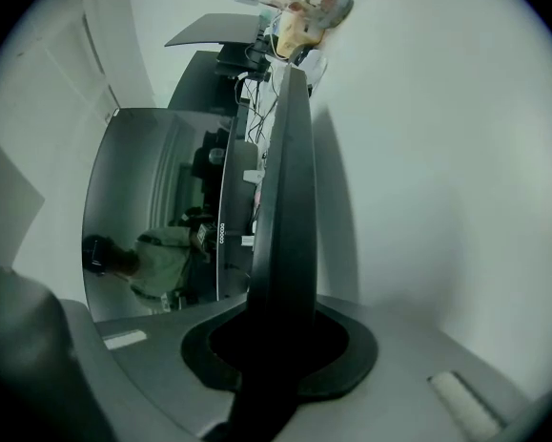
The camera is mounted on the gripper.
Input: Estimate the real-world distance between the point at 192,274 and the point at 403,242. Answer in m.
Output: Straight line: 0.352 meters.
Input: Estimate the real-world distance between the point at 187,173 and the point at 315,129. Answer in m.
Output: Straight line: 0.283 meters.
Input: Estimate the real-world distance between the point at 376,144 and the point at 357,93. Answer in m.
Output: Straight line: 0.066 meters.
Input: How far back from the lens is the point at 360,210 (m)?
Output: The depth is 0.112 meters.
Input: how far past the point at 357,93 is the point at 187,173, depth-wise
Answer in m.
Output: 0.190 meters.
